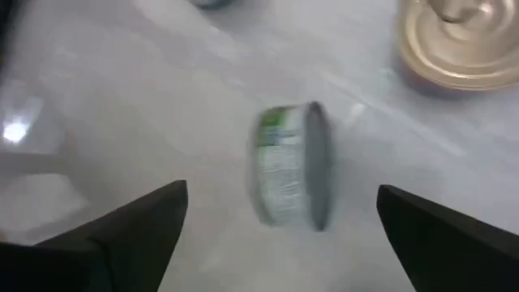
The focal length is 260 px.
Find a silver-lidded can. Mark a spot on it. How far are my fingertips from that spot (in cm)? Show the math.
Where the fingertips would meet: at (286, 192), depth ≈ 10.9 cm
Silver-lidded can: at (290, 177), depth ≈ 14.4 cm
Forward = object depth − fingertip depth = 14.4 − 10.9 = 3.5 cm
Right of the fingertips ≈ 0.6 cm
Down from the fingertips ≈ -0.2 cm
Total distance = √(forward² + right² + down²) = √(3.5² + 0.6² + (-0.2)²) = 3.6 cm
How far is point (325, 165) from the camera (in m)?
0.209
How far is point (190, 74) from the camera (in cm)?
26.9
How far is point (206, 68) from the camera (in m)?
0.261
